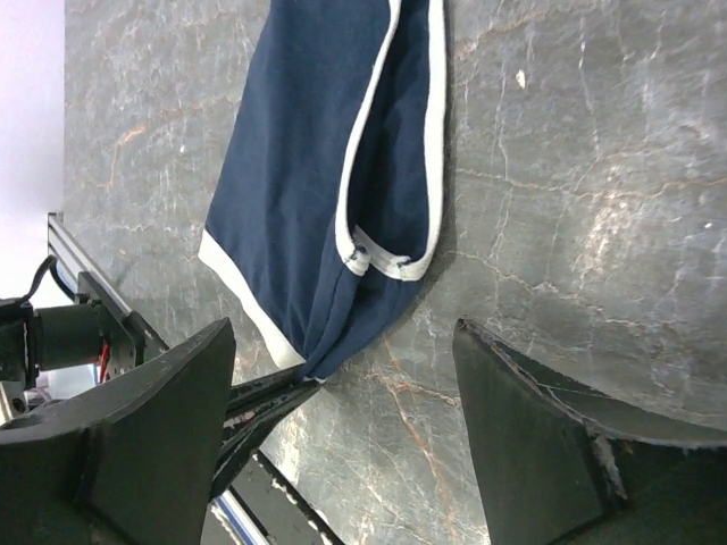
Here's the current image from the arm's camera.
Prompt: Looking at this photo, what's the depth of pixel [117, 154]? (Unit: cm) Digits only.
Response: 46.4

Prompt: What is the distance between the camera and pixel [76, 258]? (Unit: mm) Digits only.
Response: 601

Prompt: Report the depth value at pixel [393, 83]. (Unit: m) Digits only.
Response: 0.196

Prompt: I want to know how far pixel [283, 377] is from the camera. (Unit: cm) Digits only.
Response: 23.3

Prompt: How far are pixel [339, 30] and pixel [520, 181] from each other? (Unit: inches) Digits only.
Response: 4.3

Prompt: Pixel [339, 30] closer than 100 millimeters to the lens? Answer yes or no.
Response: no

